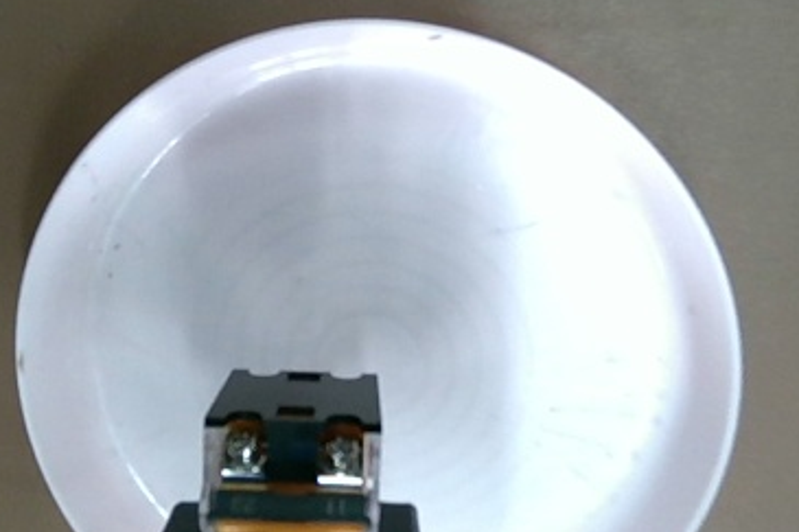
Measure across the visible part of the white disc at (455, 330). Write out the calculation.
Real span ≈ 18.2 cm
Edges: (27, 265), (739, 374)
Apparent span = √((739 - 27)² + (374 - 265)²) = 720 px
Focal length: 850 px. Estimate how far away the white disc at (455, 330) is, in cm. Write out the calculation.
Distance = focal length × real span / apparent span = 850 × 18.2 / 720 = 21.5 cm
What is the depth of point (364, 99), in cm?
21.1
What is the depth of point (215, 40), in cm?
21.6
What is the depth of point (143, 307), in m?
0.232
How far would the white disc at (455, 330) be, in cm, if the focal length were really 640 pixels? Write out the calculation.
Distance = focal length × real span / apparent span = 640 × 18.2 / 720 = 16.2 cm
